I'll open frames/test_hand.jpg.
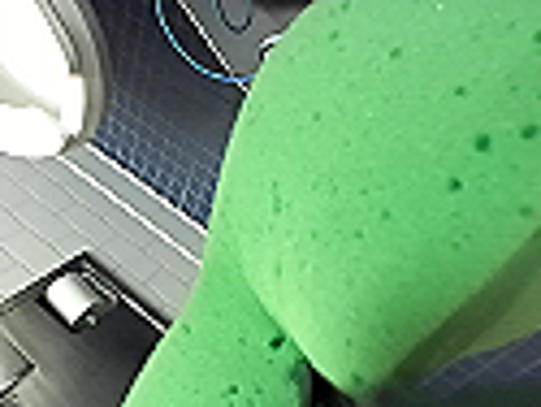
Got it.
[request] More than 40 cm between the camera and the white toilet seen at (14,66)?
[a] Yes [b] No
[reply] [a]
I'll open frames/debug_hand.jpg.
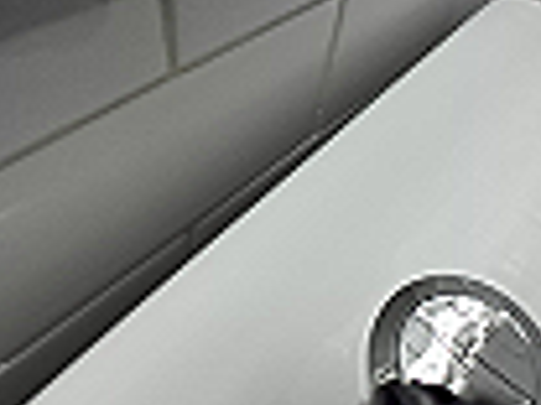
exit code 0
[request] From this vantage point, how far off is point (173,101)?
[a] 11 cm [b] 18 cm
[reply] [b]
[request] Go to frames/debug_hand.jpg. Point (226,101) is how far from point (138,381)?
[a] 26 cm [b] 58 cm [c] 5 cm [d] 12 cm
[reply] [d]
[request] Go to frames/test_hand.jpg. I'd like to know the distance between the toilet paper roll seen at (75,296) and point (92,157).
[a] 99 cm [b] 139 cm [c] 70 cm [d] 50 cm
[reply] [d]
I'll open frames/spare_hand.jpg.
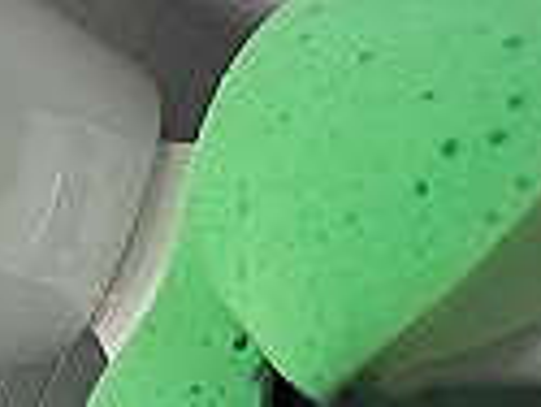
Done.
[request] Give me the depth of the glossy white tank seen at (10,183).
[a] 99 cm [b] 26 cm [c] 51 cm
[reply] [b]
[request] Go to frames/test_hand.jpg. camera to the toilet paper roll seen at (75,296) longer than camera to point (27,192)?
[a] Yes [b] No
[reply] [b]
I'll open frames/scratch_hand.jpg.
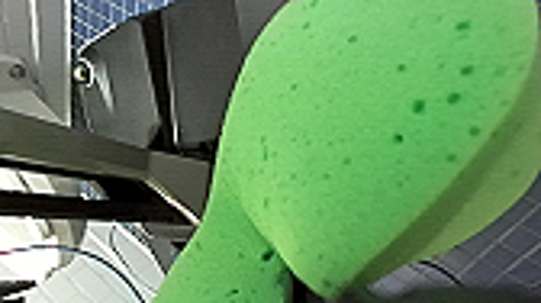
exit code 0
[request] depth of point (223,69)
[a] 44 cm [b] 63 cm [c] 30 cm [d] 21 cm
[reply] [a]
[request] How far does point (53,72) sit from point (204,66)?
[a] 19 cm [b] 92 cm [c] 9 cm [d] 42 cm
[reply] [b]
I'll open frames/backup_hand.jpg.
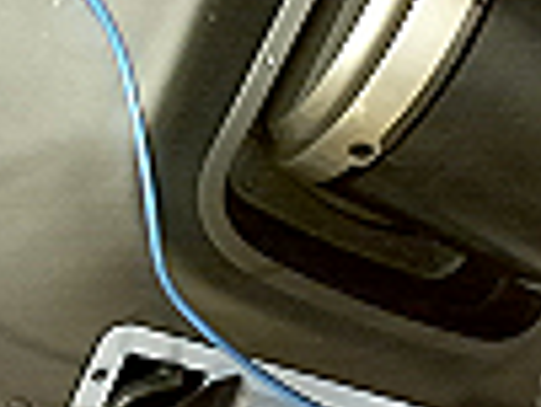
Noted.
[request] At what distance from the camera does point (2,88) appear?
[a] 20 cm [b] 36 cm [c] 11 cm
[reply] [a]
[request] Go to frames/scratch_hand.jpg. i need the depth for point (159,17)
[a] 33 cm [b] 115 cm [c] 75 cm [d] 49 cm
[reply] [d]
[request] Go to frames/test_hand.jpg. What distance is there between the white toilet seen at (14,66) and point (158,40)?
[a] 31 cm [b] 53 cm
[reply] [a]
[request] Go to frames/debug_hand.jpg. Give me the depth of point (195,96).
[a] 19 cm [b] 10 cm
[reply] [a]
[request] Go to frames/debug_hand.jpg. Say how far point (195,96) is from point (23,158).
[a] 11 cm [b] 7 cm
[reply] [b]
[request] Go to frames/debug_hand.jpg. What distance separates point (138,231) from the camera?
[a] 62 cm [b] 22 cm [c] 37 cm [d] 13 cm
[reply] [b]
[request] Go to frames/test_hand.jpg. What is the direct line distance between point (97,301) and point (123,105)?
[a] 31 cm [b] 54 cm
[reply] [b]
